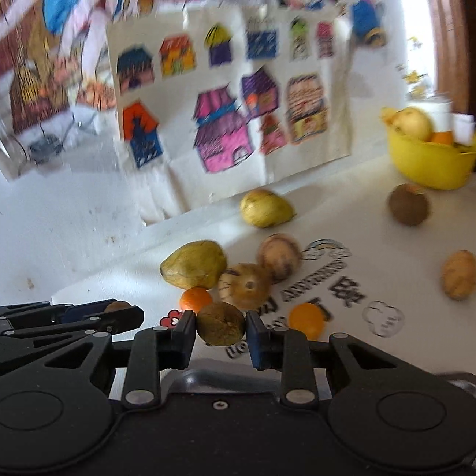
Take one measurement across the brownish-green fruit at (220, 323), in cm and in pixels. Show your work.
Actual size ≈ 2.3 cm
Opposite edges: (220, 301), (220, 346)
Size in pixels = 346 − 301 = 45 px
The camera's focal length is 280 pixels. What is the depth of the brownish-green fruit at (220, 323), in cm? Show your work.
Distance from the camera = focal length × actual size / size in pixels = 280 × 2.3 / 45 = 14.3 cm
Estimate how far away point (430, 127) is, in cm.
28.2
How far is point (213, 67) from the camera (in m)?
0.271
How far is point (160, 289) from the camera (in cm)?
32.4
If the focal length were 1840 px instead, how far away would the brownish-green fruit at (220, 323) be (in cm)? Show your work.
Distance from the camera = focal length × actual size / size in pixels = 1840 × 2.3 / 45 = 94.0 cm
